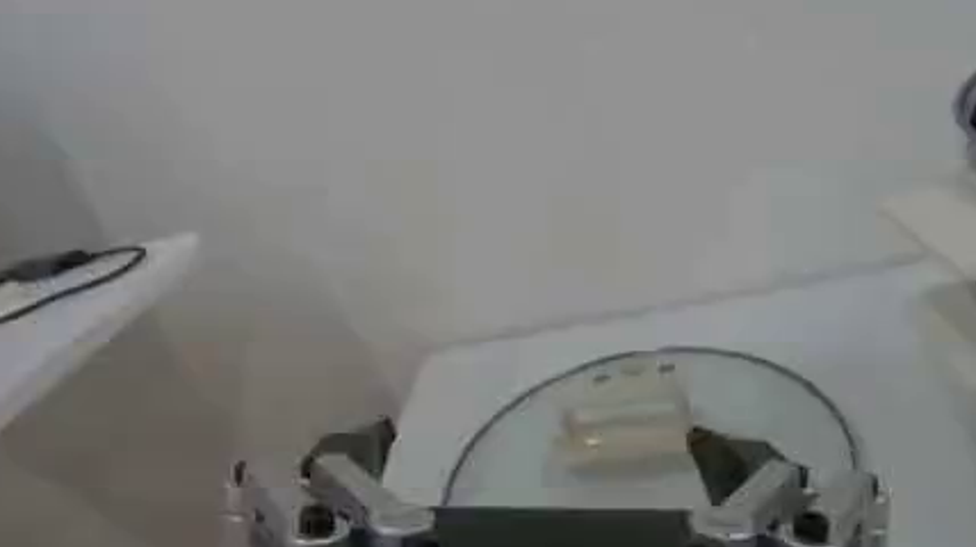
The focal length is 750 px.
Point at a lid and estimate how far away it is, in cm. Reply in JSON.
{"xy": [584, 443], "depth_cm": 52.3}
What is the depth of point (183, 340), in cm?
86.7
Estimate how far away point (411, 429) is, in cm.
67.4
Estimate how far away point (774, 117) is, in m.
0.640
